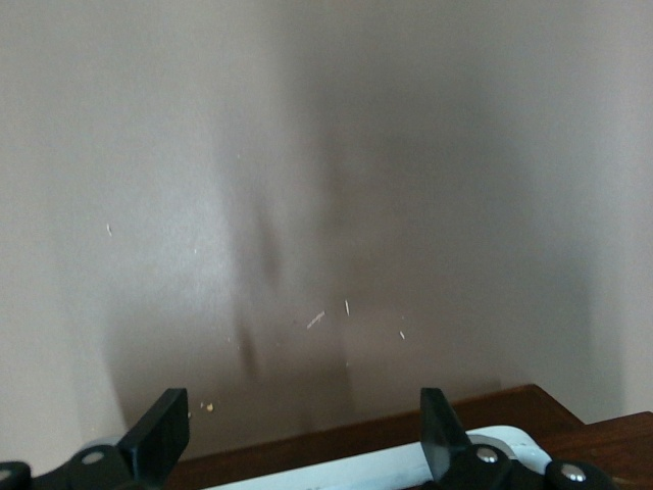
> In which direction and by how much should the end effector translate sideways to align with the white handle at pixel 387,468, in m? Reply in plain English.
Taken left-right from the claw, the white handle at pixel 387,468 is located 0.037 meters right.
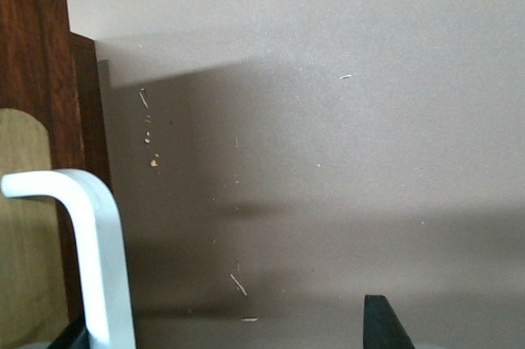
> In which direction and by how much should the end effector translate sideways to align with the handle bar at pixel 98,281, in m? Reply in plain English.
Taken left-right from the claw, the handle bar at pixel 98,281 is located 0.041 meters left.
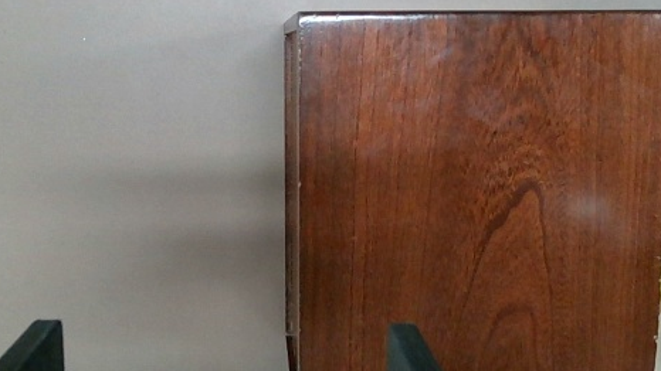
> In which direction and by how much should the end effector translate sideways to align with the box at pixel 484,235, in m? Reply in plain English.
Taken left-right from the claw, the box at pixel 484,235 is located 0.162 meters right.
